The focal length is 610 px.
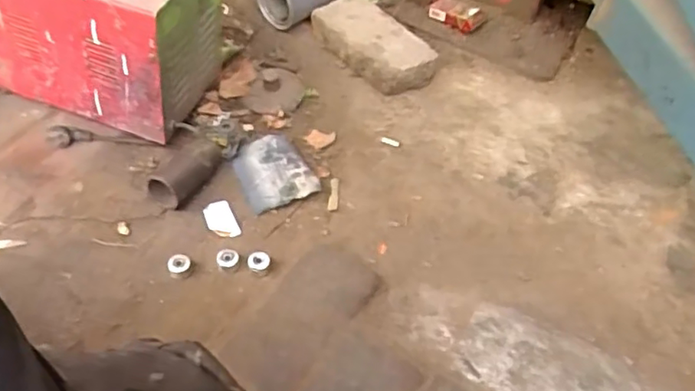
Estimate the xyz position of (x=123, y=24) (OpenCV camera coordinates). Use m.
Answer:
(-0.301, -0.230, 0.809)

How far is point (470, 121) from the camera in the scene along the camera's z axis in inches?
41.06

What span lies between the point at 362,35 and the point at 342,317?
0.554 m

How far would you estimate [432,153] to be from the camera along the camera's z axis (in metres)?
1.010

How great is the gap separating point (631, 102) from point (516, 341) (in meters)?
0.525

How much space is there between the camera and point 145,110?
36.30 inches

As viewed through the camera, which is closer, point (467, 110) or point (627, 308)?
point (627, 308)

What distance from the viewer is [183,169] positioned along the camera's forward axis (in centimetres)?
93.0

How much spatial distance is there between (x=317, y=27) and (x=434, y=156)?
35.1 cm

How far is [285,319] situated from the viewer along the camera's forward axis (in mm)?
805

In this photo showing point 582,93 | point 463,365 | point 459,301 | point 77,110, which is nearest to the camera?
point 463,365

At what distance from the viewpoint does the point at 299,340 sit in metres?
0.789

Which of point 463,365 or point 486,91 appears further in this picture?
point 486,91

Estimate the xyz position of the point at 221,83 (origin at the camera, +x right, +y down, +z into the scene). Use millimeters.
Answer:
(-228, -202, 1095)

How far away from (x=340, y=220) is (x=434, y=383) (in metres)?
0.286

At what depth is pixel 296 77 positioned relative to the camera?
3.660 ft

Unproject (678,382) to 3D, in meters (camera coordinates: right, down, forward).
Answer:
(0.430, 0.244, 0.805)

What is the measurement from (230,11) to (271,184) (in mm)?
464

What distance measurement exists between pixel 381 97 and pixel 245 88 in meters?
0.247

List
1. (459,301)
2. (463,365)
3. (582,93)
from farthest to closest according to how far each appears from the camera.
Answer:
(582,93)
(459,301)
(463,365)

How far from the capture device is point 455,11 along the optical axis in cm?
115.6

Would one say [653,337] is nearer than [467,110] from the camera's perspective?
Yes

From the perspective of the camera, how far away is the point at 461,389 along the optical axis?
766 millimetres
